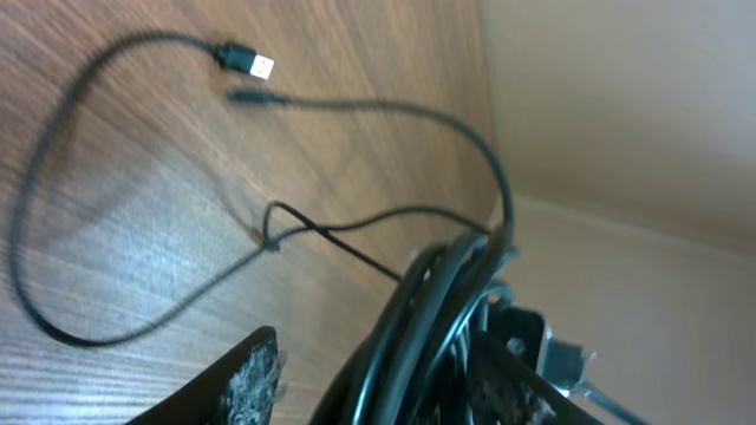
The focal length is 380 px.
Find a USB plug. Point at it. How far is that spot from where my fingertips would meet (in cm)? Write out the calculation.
Where the fingertips would meet: at (375, 349), depth ≈ 9.5 cm
USB plug: at (242, 58), depth ≈ 22.6 cm
Forward = object depth − fingertip depth = 22.6 − 9.5 = 13.1 cm
Right of the fingertips ≈ -8.0 cm
Down from the fingertips ≈ -12.6 cm
Total distance = √(forward² + right² + down²) = √(13.1² + (-8.0)² + (-12.6)²) = 19.9 cm
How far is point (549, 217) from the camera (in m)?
0.833
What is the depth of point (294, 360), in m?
0.372
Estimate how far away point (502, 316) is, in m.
0.205
